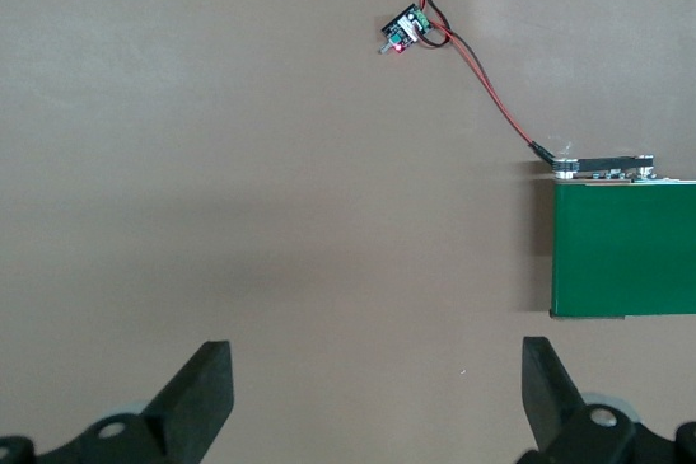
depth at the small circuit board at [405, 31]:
22 inches
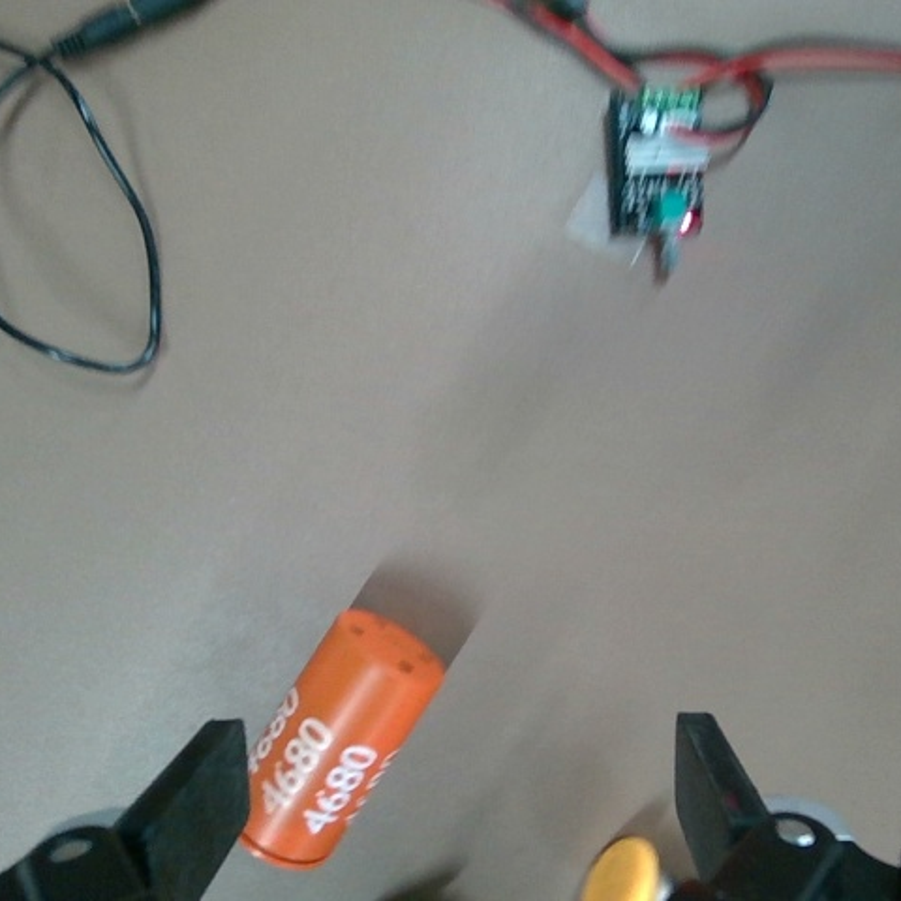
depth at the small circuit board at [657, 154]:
10 inches
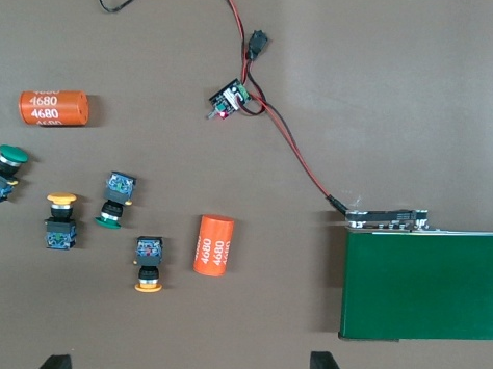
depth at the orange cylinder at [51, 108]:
21 inches
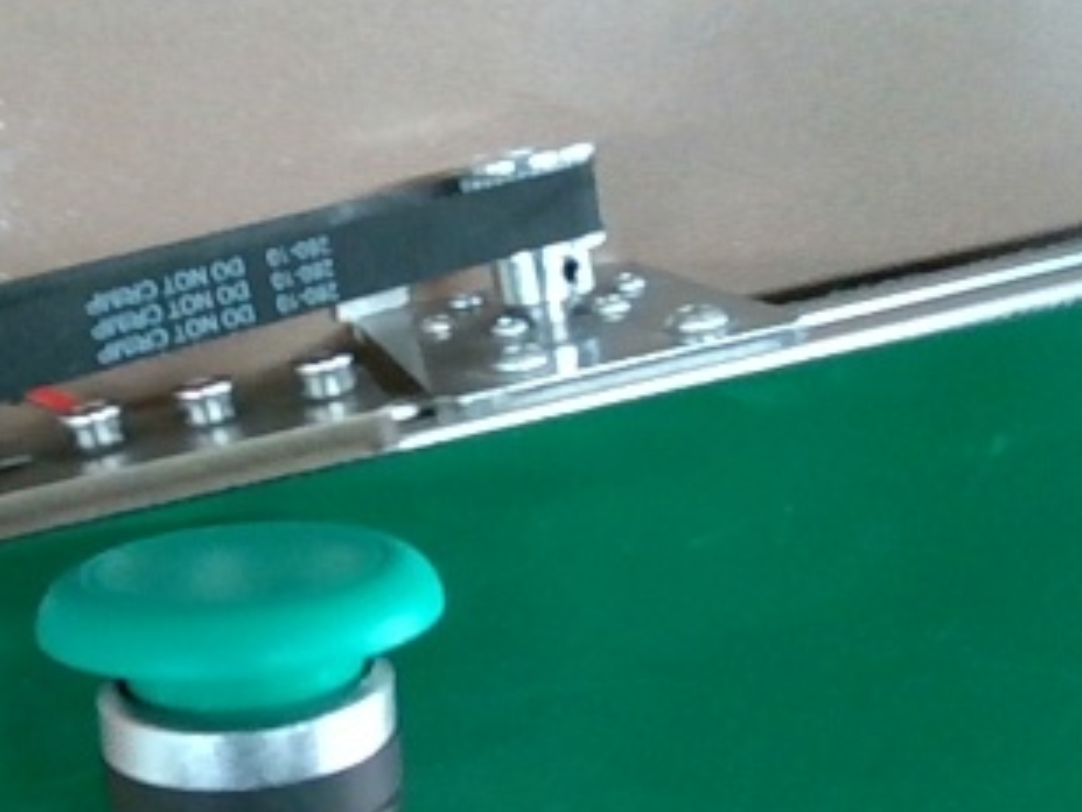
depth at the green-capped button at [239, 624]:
5 inches
